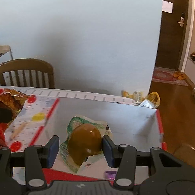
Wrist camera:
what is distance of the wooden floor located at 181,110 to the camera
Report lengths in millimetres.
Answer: about 1769 millimetres
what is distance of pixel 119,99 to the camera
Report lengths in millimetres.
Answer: about 588 millimetres
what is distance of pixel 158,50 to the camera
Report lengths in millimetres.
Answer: about 2565 millimetres
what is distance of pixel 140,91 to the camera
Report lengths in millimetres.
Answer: about 1340 millimetres
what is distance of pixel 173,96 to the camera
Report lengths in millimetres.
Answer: about 2023 millimetres
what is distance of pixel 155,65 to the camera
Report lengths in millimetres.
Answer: about 2737 millimetres
